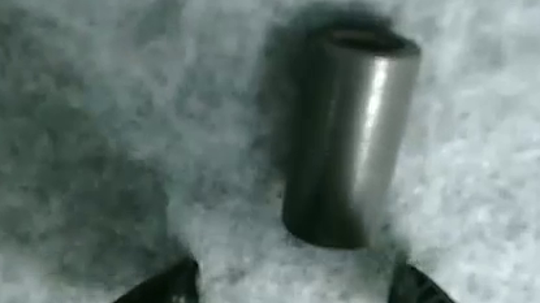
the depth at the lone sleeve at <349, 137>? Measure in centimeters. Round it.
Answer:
10
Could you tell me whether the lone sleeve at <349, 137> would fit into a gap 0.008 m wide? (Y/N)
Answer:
N
